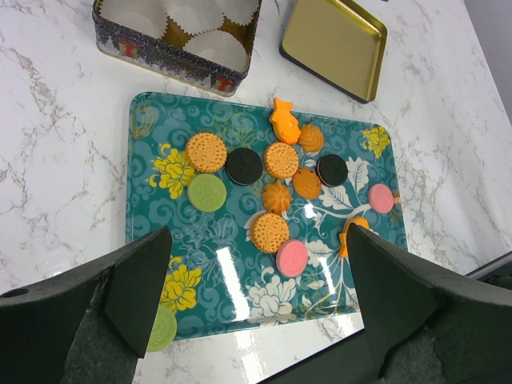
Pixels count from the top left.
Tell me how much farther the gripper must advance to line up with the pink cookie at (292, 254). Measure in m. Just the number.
0.101
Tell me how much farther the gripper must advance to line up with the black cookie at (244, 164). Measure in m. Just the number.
0.186
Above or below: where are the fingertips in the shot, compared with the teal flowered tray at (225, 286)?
above
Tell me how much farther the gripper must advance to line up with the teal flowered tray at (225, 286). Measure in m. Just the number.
0.062
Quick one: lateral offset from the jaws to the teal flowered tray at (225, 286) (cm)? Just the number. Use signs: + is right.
-3.7
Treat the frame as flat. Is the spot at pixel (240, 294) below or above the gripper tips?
below
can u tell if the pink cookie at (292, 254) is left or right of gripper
right
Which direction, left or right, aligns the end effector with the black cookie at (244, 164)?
left
